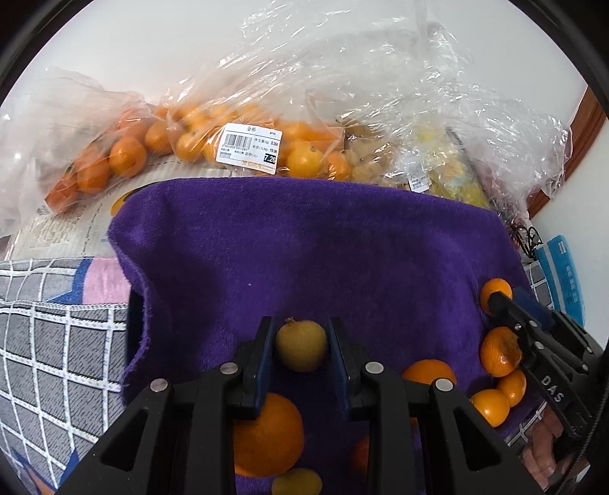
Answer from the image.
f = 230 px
Which is closest to the camera between the point at column 239, row 83 and the point at column 320, row 342? Tell me briefly. Answer: I'd say the point at column 320, row 342.
Where along the depth axis is the purple towel seen at column 304, row 243, counting from the camera in cm? Tell me briefly. Answer: 16 centimeters.
Distance from the purple towel seen at column 304, row 243 to the small yellow-brown fruit seen at column 301, row 345 in cm? Tell me briefly. Answer: Looks like 8 centimeters.
At what distance from the camera does the small yellow-brown fruit seen at column 301, row 345 appear in cm? Tell me briefly. Answer: 10 centimeters.
Measure the straight-line distance from the point at column 321, row 243 to the point at column 239, row 83. Report lengths in cm. Tell me briefly. Answer: It's about 16 centimeters.
